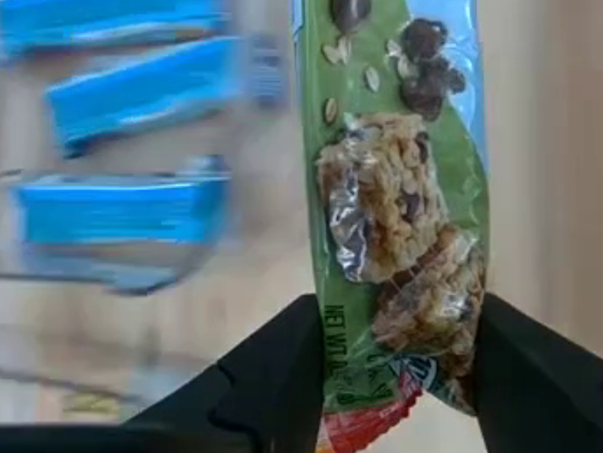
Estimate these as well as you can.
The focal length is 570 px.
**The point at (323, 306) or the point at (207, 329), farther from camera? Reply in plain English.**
It would be the point at (207, 329).

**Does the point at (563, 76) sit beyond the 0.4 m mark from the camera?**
No.

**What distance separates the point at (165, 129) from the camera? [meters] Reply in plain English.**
I'd estimate 0.28 m.

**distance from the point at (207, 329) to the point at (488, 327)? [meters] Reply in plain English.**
I get 0.19 m.

